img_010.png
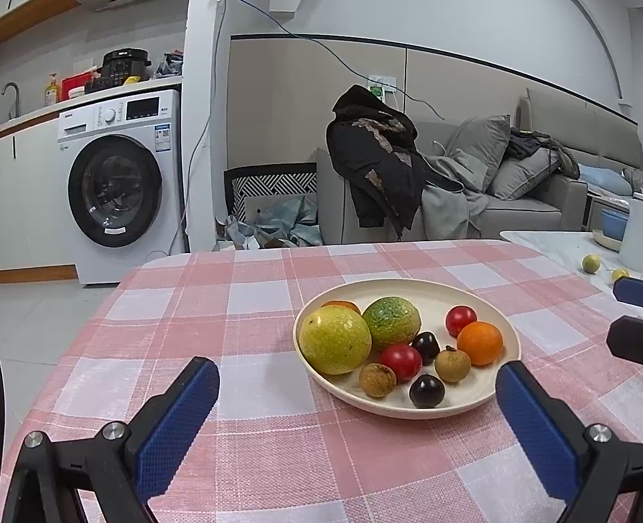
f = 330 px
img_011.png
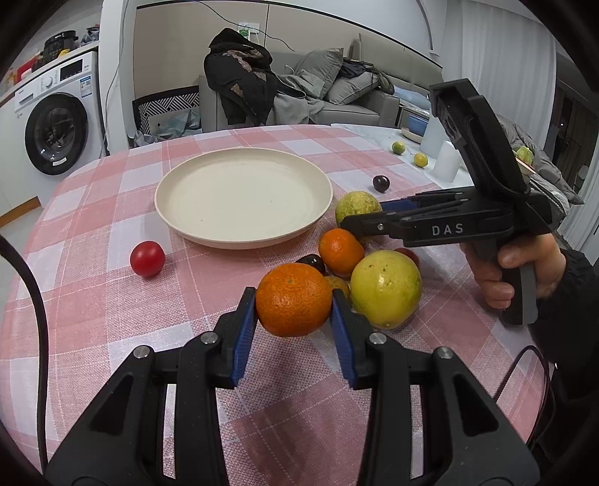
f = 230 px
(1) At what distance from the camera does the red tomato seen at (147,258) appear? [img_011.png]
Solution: 185 mm
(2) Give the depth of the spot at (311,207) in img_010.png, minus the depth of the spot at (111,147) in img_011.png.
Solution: 1284 mm
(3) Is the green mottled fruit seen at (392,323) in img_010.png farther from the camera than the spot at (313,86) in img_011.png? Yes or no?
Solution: no
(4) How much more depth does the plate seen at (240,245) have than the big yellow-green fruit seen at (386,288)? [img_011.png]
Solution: 62 mm
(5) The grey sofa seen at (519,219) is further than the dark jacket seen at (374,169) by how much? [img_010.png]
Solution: 412 mm
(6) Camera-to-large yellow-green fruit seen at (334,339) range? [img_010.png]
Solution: 207 mm
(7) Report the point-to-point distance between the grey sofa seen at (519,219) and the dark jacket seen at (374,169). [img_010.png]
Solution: 997 mm
